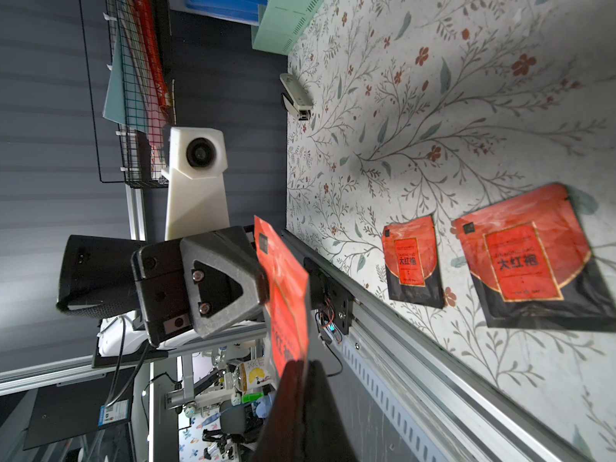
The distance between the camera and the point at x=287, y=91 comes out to 56 centimetres.
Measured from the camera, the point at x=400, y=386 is 33 centimetres away.
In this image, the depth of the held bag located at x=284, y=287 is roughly 12 centimetres.
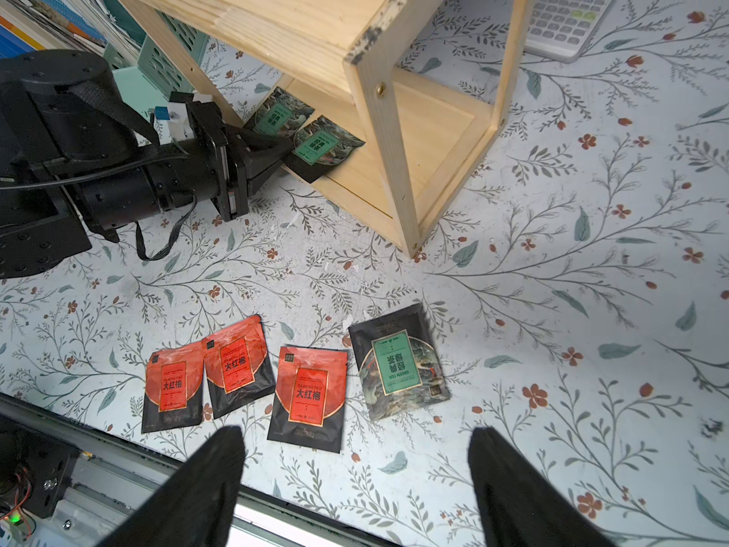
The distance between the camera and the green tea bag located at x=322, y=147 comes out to 38 centimetres.
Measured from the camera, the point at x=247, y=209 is 35 centimetres away.
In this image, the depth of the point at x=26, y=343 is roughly 45 centimetres.
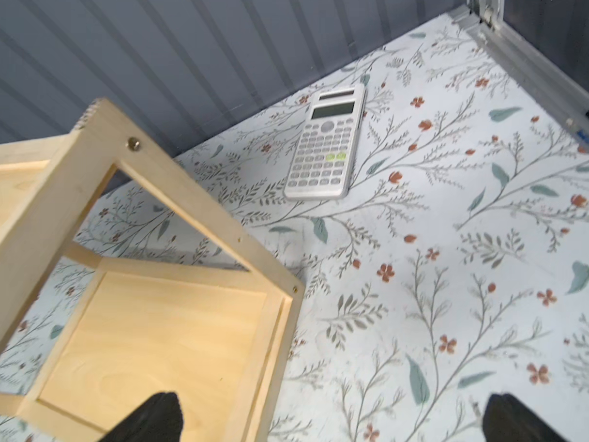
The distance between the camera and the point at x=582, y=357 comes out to 20 centimetres.
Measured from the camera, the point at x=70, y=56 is 47 centimetres away.
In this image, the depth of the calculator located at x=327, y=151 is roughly 40 centimetres.
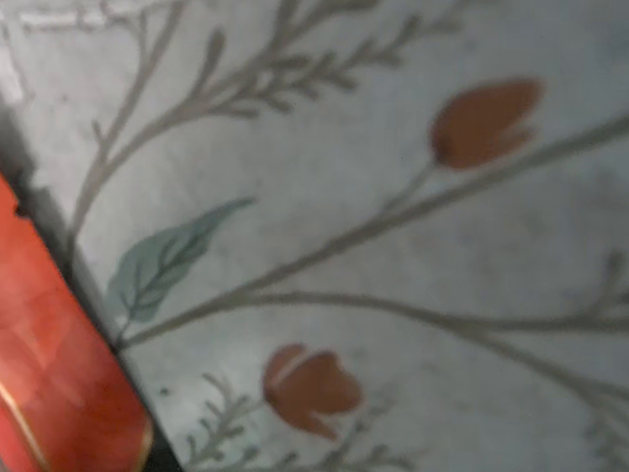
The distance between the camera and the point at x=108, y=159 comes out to 7 centimetres.
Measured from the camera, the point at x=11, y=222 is 7 centimetres away.
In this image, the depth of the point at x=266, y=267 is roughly 7 centimetres.
